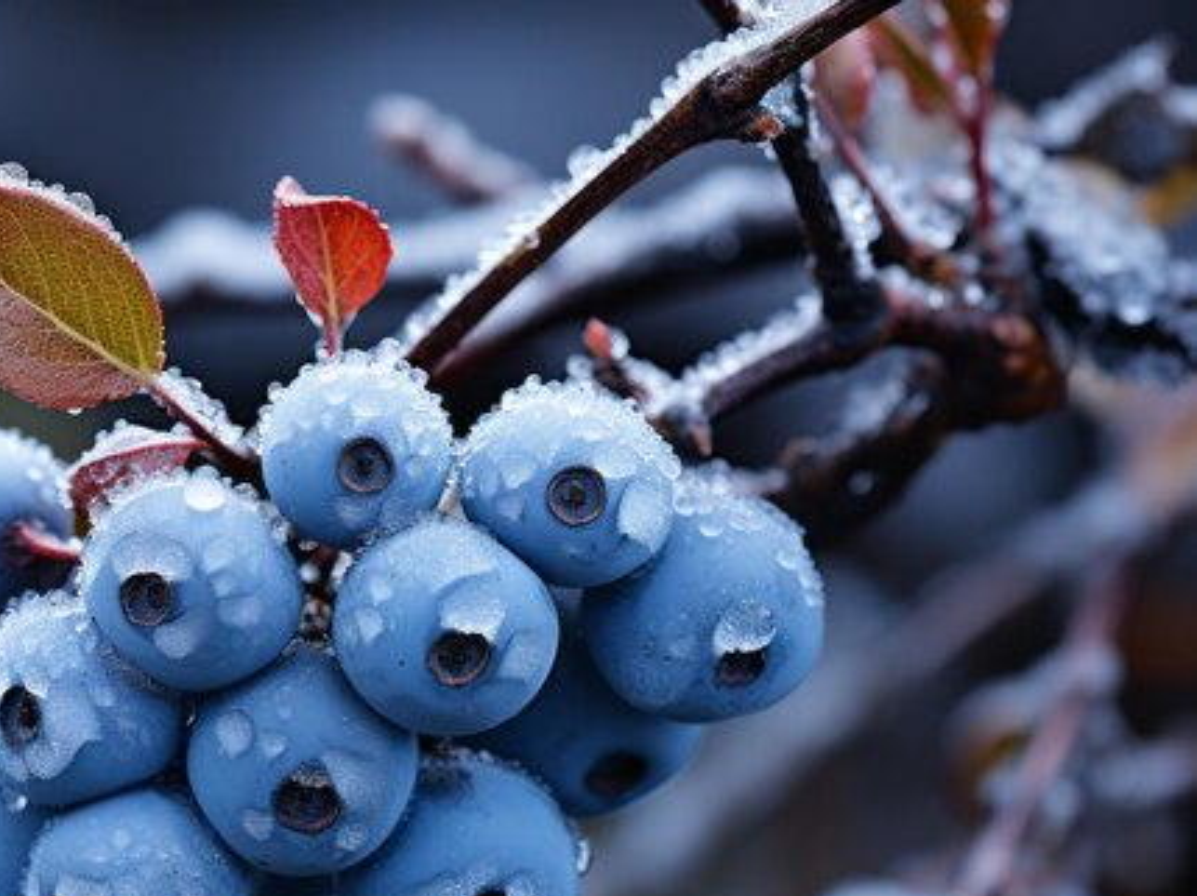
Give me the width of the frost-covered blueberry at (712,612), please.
0.014 meters
